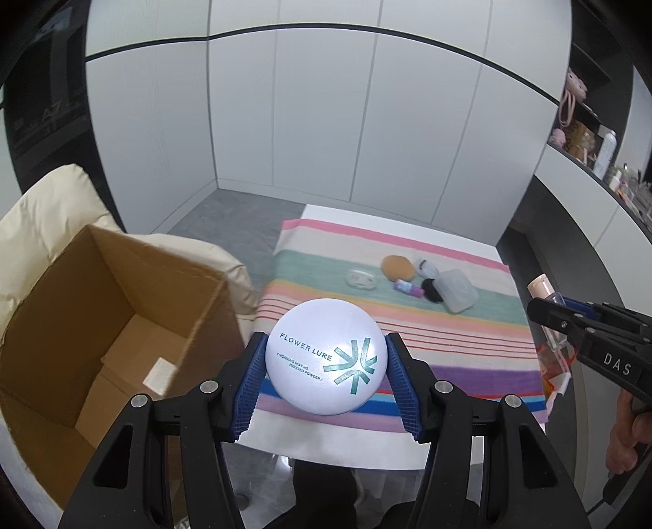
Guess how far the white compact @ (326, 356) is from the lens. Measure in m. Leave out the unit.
0.10
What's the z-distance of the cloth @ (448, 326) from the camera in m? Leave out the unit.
0.39
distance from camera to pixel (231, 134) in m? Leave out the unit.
1.21
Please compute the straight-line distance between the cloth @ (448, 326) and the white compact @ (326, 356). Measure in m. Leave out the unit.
0.37
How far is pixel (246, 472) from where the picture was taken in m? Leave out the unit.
0.52
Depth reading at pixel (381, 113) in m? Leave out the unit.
0.96
